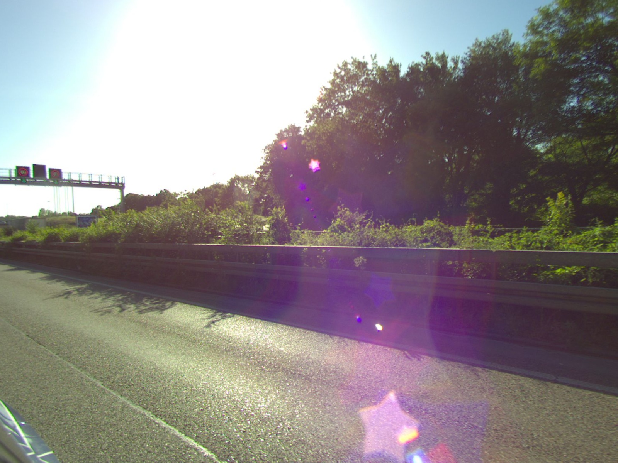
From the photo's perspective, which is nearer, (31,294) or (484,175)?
(31,294)

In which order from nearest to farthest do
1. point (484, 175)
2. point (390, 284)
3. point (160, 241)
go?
point (390, 284), point (160, 241), point (484, 175)

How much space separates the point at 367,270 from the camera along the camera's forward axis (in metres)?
7.21

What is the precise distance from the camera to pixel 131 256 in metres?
14.2

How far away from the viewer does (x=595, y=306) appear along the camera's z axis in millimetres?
4547

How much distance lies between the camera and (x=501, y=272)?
577 centimetres

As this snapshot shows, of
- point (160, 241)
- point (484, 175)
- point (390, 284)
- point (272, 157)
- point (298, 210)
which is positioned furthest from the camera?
point (272, 157)

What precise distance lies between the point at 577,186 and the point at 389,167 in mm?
13618

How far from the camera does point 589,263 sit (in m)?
4.73

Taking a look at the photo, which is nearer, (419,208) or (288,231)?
(288,231)

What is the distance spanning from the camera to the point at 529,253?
5.24 m

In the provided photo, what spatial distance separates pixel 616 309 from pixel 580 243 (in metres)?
1.70

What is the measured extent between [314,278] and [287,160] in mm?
43908

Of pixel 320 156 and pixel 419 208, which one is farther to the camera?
pixel 320 156

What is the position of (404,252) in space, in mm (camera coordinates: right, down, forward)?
(1630, 347, 6515)

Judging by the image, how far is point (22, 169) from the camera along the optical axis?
160 feet

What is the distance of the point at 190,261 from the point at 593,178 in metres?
21.9

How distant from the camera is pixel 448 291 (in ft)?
18.8

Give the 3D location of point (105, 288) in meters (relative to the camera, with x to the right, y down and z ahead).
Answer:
(-5.81, 1.59, 11.18)

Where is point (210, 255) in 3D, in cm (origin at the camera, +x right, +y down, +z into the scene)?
(-277, 67, 1095)

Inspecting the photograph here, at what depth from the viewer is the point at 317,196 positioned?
4882 cm

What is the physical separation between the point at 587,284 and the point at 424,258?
2.22 m

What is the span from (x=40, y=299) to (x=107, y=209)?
11.3 m
